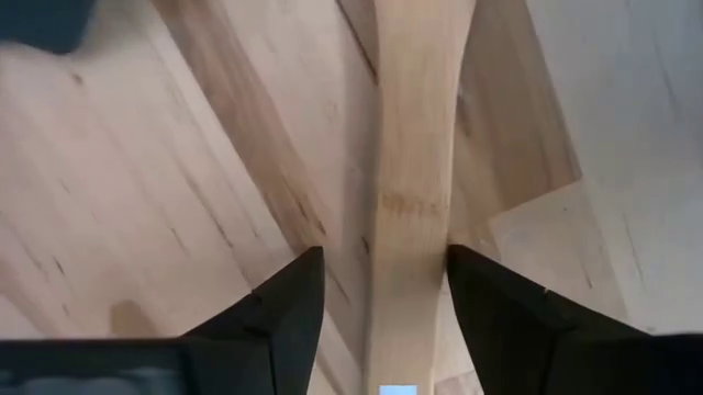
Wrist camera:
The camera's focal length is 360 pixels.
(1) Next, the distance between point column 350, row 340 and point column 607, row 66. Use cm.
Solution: 10.7
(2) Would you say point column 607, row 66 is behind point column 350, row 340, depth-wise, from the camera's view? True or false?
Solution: False
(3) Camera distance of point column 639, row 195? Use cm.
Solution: 9.8
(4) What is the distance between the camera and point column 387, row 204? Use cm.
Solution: 9.9
